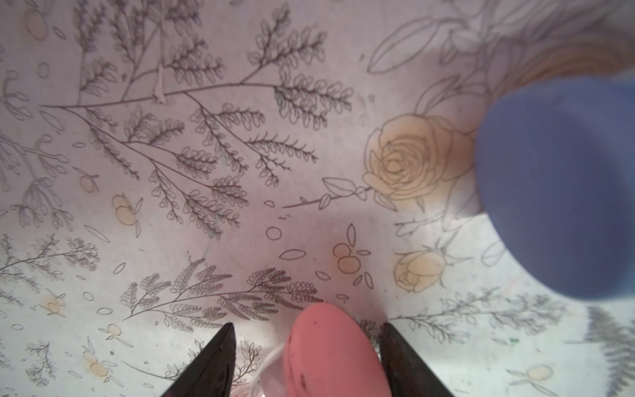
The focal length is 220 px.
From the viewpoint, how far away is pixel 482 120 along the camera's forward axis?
0.208 feet

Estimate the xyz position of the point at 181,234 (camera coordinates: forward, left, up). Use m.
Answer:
(0.095, 0.055, -0.012)

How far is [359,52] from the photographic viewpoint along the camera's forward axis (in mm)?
64

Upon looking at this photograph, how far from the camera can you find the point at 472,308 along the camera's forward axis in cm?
8.4

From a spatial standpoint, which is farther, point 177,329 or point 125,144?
point 177,329

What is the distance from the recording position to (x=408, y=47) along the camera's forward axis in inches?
2.43

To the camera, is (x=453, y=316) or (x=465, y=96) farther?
(x=453, y=316)

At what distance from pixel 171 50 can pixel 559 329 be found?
0.163 metres

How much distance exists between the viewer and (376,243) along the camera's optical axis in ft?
0.269

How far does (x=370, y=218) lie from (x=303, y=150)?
3.3 cm

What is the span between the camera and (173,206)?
92 mm

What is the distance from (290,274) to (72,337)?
0.150 metres

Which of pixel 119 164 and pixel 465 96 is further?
pixel 119 164

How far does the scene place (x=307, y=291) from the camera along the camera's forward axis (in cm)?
9.4

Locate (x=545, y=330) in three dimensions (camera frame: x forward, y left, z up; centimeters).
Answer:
(8.2, -8.7, -4.3)

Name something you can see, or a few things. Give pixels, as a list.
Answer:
- small pink hourglass (330, 350)

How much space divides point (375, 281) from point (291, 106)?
68 mm

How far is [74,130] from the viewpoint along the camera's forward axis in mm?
88
